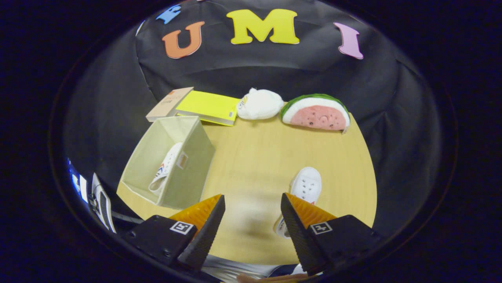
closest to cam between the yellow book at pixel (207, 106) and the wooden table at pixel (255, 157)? wooden table
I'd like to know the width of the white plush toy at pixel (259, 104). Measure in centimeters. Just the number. 18.4
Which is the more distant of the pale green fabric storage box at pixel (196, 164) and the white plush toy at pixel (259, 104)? white plush toy
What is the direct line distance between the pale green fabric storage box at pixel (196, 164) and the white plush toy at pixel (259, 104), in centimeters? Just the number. 32.3
